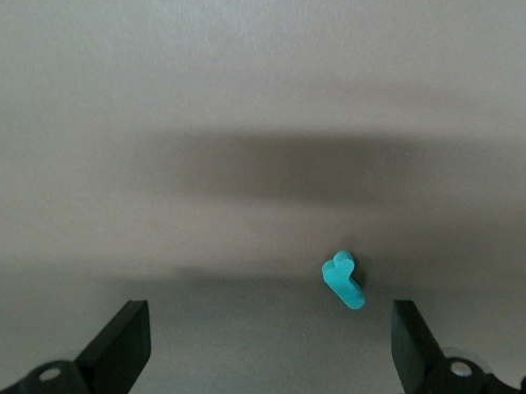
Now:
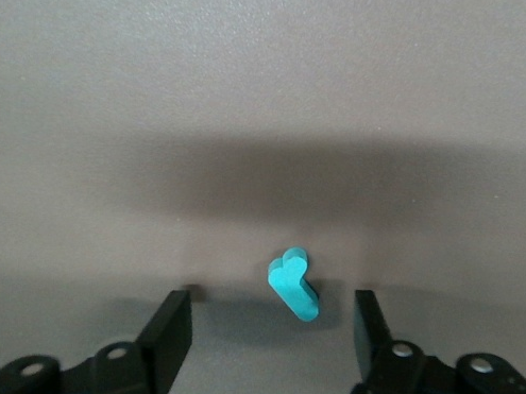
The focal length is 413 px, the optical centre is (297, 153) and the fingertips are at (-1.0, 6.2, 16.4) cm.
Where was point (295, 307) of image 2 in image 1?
[345, 298]
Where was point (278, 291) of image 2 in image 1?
[331, 285]
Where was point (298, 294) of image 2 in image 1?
[347, 289]
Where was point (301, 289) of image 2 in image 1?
[350, 284]
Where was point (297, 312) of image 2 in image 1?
[346, 302]
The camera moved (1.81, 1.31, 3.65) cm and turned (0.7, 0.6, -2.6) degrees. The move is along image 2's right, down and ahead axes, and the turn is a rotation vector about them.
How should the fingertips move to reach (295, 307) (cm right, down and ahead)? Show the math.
Same point in image 1: (345, 298)
Lens distortion: small
With the camera's turn undone = (345, 298) rotated by (-0.7, -0.6, 2.6) degrees = (334, 305)
Disparity in x = 334 - 295 = 39 px
Pixels from centre = 334 - 297 = 37 px
Depth = (focal length × move right - pixels from centre × move ahead) / disparity = (413 × 1.81 - 37 × 3.65) / 39 = (747.53 - 135.05) / 39 = 612.48 / 39 = 15.7 cm
Right of the camera = (x - centre x) × depth / focal length = (295 - 297) × 15.7 / 413 = -0.1 cm
Down from the camera = (y - centre y) × depth / focal length = (307 - 153) × 15.7 / 413 = 5.9 cm
From the fingertips = (right, down, depth) - fingertips = (-0.1, 5.9, 15.7) - (-1.0, 6.2, 16.4) = (0.9, -0.3, -0.7) cm
Between the fingers? yes
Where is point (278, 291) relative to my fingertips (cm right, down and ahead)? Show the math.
Same point in image 1: (331, 285)
Lens distortion: small
With the camera's turn undone = (331, 285) rotated by (-0.7, -0.6, 2.6) degrees = (321, 292)
Disparity in x = 321 - 278 = 43 px
Pixels from centre = 321 - 297 = 24 px
Depth = (focal length × move right - pixels from centre × move ahead) / disparity = (413 × 1.81 - 24 × 3.65) / 43 = (747.53 - 87.6) / 43 = 659.93 / 43 = 15.3 cm
Right of the camera = (x - centre x) × depth / focal length = (278 - 297) × 15.3 / 413 = -0.7 cm
Down from the camera = (y - centre y) × depth / focal length = (291 - 153) × 15.3 / 413 = 5.1 cm
From the fingertips = (right, down, depth) - fingertips = (-0.7, 5.1, 15.3) - (-1.0, 6.2, 16.4) = (0.3, -1.1, -1.1) cm
Between the fingers? maybe
